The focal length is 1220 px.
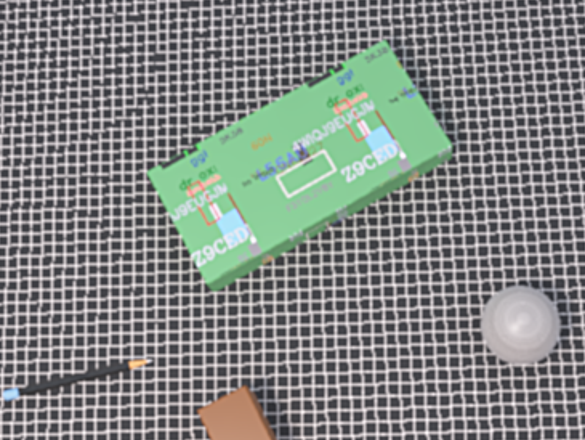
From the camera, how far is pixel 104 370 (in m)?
0.936

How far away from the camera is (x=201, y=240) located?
0.924 metres

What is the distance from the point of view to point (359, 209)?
95.1 centimetres

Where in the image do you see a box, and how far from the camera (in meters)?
[300,166], 0.931 meters

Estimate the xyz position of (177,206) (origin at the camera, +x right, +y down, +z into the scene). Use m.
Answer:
(-0.088, -0.010, 0.932)

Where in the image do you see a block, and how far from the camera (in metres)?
(241, 434), 0.870 metres

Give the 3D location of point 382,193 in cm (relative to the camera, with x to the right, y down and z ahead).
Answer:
(6.9, -2.1, 94.3)

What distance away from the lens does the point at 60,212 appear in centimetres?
97.7

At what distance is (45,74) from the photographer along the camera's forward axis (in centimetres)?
100.7

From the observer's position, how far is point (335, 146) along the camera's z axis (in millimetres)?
932

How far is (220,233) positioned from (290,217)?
0.055 m

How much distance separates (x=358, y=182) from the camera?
92.3cm

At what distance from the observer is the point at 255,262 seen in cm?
93.1

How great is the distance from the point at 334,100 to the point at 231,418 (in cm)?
25.4
